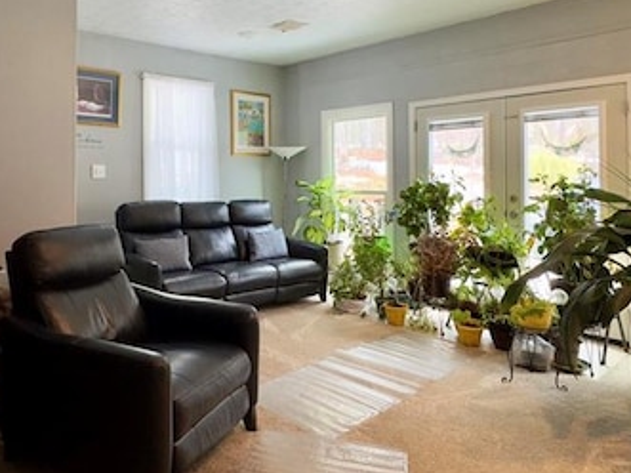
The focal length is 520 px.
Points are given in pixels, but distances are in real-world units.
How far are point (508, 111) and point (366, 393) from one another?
286 cm

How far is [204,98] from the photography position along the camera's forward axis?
543 cm

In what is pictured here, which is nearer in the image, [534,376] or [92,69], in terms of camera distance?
[534,376]

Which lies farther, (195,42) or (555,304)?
(195,42)

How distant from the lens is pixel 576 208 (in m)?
3.47

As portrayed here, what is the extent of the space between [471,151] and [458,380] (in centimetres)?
242

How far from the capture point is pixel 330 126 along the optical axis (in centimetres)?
592

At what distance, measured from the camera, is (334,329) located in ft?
13.4

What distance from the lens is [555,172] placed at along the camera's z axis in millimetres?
4402

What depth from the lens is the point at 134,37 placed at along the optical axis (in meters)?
4.71

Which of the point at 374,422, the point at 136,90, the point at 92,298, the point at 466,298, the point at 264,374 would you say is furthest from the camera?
the point at 136,90

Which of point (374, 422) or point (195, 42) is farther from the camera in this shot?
point (195, 42)

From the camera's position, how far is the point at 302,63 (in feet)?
20.0

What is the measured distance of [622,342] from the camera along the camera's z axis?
3826 mm

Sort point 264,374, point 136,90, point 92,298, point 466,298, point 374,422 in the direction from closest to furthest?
point 92,298, point 374,422, point 264,374, point 466,298, point 136,90

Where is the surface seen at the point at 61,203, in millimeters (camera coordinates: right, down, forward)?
(-1542, -202, 2957)

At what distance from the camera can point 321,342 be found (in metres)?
3.73

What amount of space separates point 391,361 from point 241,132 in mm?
3456

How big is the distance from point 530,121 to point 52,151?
3.68m

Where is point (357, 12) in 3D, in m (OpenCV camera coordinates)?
(0.32, -1.84, 4.32)

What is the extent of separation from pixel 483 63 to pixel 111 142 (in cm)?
340

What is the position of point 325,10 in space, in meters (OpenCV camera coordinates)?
(0.05, -1.83, 4.23)

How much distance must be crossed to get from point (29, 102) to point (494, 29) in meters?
3.70
